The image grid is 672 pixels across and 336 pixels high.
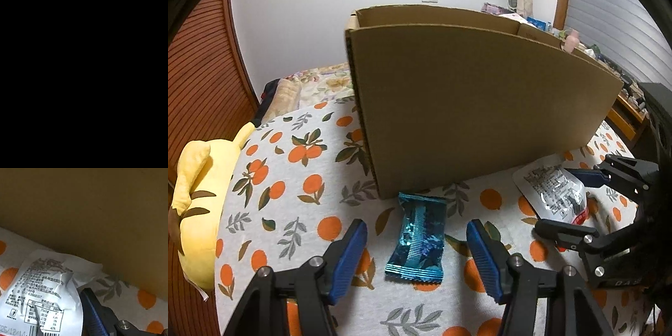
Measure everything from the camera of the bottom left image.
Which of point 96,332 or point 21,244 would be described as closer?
point 96,332

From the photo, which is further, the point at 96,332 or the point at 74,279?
the point at 74,279

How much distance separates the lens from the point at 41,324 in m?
0.094

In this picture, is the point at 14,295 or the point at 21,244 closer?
the point at 14,295

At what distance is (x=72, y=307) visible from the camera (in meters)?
0.104

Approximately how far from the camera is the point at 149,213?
0.284 ft

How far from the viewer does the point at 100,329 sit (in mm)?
83

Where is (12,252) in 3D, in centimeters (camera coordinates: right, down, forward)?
(-6.2, 0.1, 13.8)

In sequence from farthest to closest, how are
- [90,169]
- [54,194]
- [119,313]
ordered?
[119,313]
[54,194]
[90,169]

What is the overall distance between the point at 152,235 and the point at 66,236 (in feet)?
0.204

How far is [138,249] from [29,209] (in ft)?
0.270

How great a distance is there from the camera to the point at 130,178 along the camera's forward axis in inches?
2.97

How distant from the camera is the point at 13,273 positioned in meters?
0.126

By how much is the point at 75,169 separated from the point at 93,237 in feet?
0.163

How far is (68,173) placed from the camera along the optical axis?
85 millimetres

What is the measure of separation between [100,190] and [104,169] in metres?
0.013

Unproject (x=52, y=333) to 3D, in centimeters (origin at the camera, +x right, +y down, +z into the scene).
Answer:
(-1.6, 4.9, 9.2)

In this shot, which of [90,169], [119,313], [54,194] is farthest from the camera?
[119,313]

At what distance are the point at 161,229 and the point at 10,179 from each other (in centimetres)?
10.0

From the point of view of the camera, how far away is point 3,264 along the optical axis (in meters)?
0.129

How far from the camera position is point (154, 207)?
8.3cm

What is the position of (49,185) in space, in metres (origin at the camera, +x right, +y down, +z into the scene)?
(-0.019, -0.040, 0.094)

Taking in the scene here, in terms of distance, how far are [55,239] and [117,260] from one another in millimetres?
52
